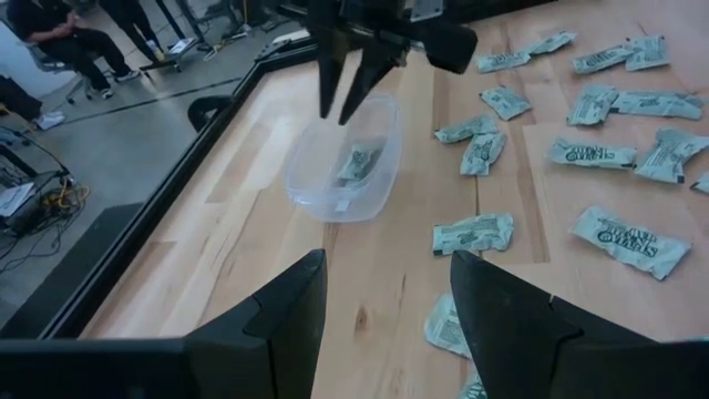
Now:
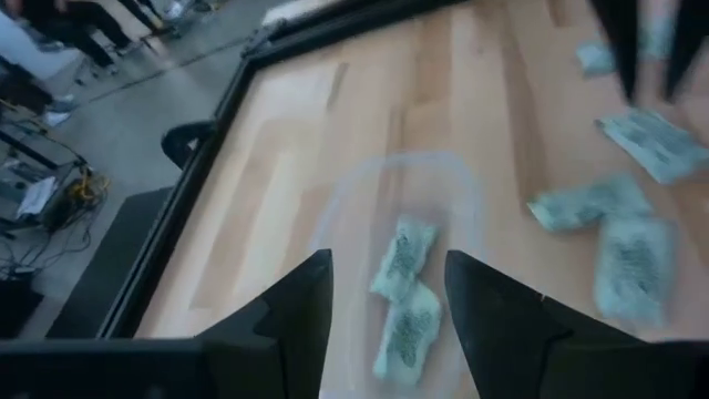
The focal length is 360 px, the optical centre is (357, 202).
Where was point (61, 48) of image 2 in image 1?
[61, 69]
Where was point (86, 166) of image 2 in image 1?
[68, 177]
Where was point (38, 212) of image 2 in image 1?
[8, 215]
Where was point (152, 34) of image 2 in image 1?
[152, 66]
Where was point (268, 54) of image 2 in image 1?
[277, 60]
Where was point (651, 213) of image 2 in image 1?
[498, 132]
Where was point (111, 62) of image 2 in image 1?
[107, 87]
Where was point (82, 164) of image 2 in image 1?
[64, 174]
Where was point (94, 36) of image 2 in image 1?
[96, 61]
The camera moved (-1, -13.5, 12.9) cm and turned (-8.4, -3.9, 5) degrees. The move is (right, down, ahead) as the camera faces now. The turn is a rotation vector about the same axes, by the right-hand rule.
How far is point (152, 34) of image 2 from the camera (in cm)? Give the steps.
Same point in image 1: (152, 66)
Lens distortion: small
Without the rotation = (152, 66) rotated by (8.4, 3.9, -5) degrees = (158, 27)
Shift in y = 27 − 34 = -7 px, too small to triangulate
Depth ≈ 377.5 cm
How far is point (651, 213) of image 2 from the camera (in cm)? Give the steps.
Same point in image 1: (498, 132)
Lens distortion: small
Without the rotation = (498, 132) rotated by (8.4, 3.9, -5) degrees = (524, 58)
Shift in y = 58 − 213 = -155 px
Pixels from centre = 58 − 202 = -144 px
Depth = (focal length × move down − pixels from centre × move ahead) ÷ shift = (360 × (-13.5) − (-144) × 12.9) ÷ (-155) = (-4860 − (-1857.6)) ÷ (-155) = -3002.4 ÷ (-155) = 19.4 cm
